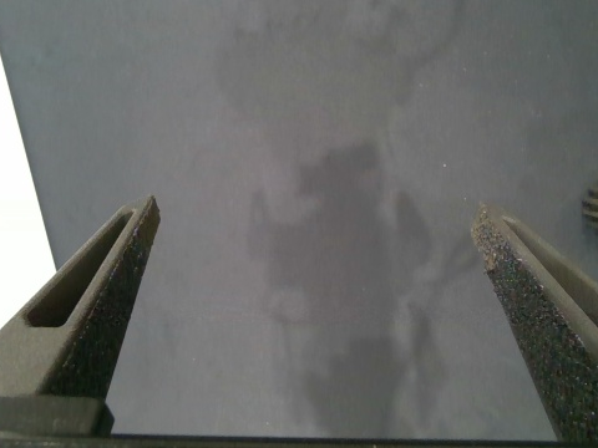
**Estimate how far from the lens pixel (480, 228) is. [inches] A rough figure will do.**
Depth: 5 inches.

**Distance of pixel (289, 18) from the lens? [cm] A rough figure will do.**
28 centimeters, roughly.

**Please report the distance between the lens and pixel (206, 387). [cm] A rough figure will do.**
The depth is 35 centimeters.

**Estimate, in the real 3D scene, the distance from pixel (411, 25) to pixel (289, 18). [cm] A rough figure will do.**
Somewhere around 8 centimeters.

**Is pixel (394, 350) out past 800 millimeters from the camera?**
No.

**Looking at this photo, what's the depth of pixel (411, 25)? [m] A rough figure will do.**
I'd estimate 0.28 meters.

